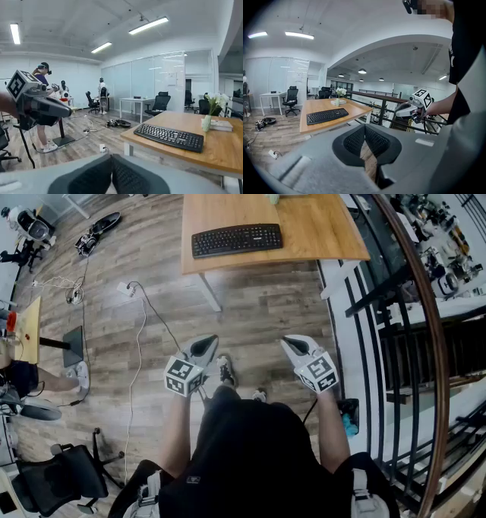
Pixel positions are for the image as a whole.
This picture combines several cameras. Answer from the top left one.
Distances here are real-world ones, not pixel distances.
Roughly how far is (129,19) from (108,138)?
389.4 cm

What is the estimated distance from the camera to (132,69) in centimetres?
451.3

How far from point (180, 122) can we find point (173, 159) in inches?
21.40

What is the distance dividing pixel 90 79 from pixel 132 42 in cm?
296.8

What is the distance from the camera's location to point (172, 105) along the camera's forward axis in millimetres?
3432

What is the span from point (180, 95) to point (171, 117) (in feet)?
8.724

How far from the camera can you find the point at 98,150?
1.629 m

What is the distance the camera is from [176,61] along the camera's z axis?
10.778 feet

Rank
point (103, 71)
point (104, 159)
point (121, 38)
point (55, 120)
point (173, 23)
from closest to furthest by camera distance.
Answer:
point (104, 159), point (55, 120), point (173, 23), point (121, 38), point (103, 71)

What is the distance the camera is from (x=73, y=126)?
2816 mm

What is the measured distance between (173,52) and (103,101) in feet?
11.263

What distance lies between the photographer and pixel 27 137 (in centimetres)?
179.4

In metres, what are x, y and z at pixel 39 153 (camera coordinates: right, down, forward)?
(-1.497, 1.026, 1.322)

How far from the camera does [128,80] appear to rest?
4.676 m

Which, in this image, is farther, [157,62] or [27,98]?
[157,62]

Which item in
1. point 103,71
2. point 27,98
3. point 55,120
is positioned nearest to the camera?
point 27,98

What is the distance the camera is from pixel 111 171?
0.305 ft

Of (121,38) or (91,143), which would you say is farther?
(121,38)

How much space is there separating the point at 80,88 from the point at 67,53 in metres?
1.907

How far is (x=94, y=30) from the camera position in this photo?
4003mm

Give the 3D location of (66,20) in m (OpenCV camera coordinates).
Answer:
(-1.992, -2.973, 2.980)

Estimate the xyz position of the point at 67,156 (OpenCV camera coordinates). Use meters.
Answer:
(-0.903, 1.005, 1.371)

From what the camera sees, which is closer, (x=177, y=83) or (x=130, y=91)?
(x=177, y=83)
